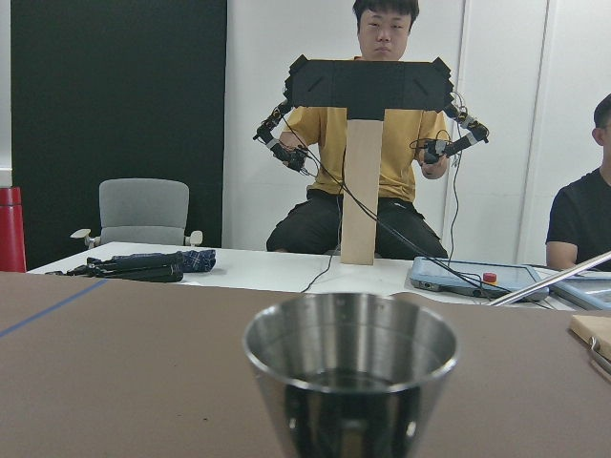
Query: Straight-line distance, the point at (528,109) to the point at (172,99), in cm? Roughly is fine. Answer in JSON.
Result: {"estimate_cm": 187}
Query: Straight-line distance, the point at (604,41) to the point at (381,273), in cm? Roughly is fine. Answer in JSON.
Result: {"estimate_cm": 206}
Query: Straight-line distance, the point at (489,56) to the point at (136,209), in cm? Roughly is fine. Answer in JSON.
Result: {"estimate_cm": 199}
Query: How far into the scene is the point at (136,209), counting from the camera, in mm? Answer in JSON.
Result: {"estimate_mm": 2244}
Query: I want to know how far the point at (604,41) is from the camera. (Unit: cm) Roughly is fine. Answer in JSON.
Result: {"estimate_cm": 227}
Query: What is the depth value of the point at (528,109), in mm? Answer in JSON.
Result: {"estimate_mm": 2354}
